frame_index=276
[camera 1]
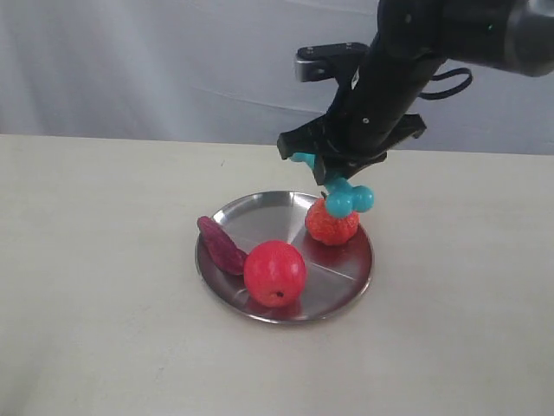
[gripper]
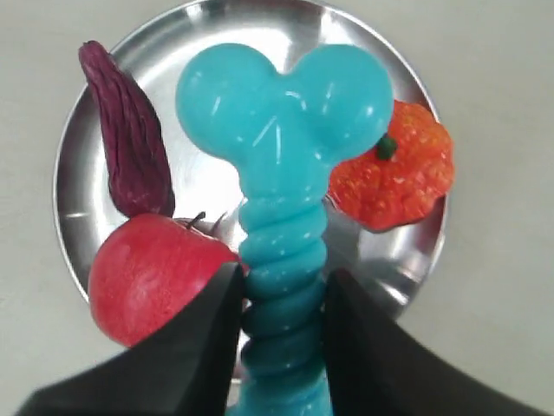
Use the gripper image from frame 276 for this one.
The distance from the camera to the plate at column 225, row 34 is 0.295 meters.
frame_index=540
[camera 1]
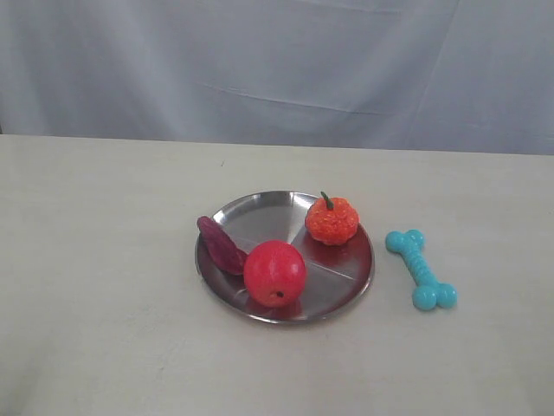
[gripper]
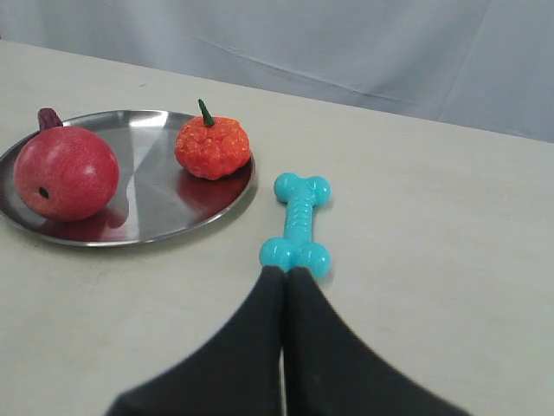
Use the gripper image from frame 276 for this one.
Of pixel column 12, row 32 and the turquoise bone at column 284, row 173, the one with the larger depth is pixel column 12, row 32.
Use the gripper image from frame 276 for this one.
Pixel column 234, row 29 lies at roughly 0.293 meters from the camera.
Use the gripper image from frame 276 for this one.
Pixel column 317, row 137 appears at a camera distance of 0.109 meters.
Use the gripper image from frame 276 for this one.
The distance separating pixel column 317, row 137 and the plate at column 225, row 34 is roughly 0.217 meters.
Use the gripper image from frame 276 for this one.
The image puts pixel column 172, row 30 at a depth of 0.288 meters.
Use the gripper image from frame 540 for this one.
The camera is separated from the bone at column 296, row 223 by 0.384 meters.
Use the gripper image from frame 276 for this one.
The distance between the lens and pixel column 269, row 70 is 0.111 meters.
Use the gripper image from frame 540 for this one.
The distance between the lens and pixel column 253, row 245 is 0.391 meters.
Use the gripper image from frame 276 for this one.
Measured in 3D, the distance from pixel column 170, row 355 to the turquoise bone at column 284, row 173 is 0.053 meters.
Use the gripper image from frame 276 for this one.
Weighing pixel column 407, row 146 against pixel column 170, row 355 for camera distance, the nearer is pixel column 170, row 355.
